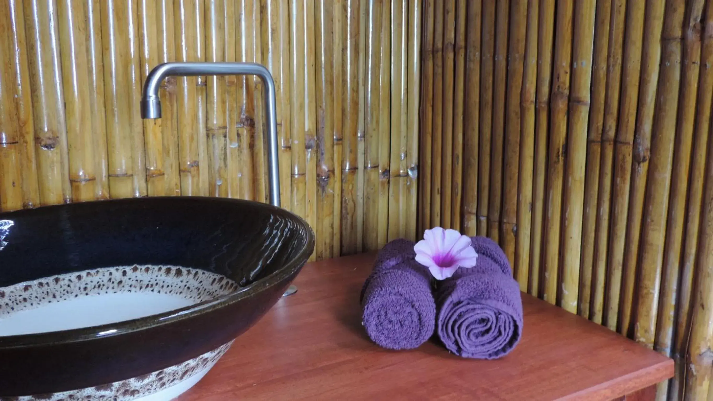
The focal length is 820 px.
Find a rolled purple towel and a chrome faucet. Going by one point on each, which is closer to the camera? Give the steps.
Rolled purple towel: pixel (480, 307), depth ≈ 95.9 cm
Chrome faucet: pixel (222, 69), depth ≈ 108.1 cm
Depths: 95.9 < 108.1
Closer to the camera: rolled purple towel
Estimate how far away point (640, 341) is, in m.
1.013
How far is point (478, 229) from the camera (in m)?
1.246
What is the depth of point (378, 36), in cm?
132.3
